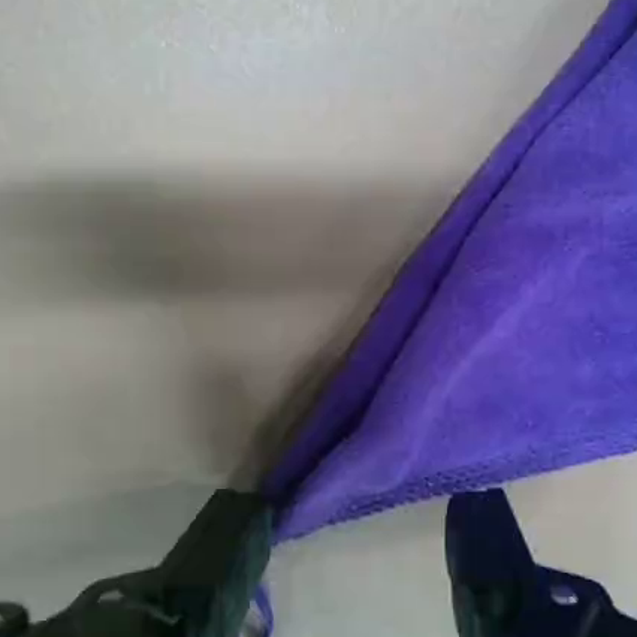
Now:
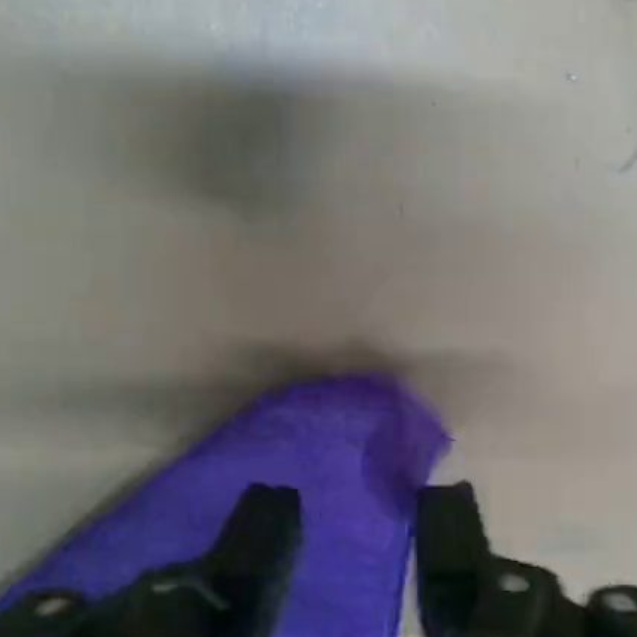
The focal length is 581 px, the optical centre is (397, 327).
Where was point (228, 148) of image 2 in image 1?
out of view
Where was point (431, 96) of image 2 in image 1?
out of view
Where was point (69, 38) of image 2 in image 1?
out of view
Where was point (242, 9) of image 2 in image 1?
out of view
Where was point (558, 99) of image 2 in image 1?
out of view
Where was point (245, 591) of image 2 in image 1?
on the gripper
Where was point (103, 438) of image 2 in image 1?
out of view
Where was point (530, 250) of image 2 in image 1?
out of view
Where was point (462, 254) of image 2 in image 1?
out of view
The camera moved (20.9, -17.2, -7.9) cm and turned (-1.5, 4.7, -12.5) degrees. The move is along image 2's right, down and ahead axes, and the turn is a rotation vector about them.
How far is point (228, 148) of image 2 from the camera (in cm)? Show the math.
Same point in image 1: out of view, so can't triangulate
Estimated depth ≈ 17.2 cm
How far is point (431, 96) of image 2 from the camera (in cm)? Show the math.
Same point in image 1: out of view, so can't triangulate
Estimated depth ≈ 17.7 cm
